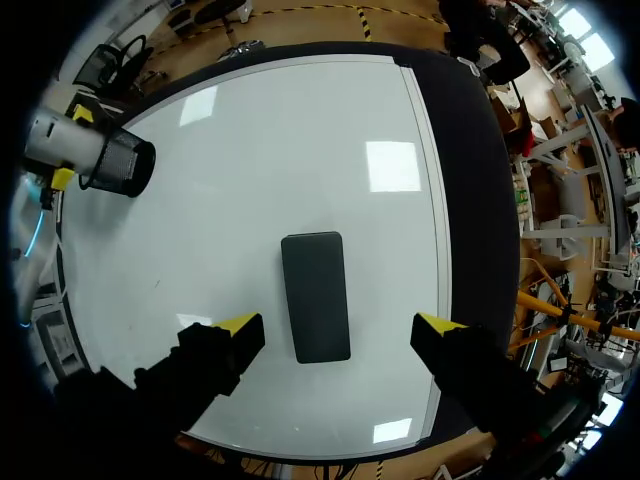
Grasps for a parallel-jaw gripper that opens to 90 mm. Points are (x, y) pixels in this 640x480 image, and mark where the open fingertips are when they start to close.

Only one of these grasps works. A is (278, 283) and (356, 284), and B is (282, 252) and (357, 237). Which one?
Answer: A

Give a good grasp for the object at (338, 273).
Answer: [[281, 297], [356, 291]]

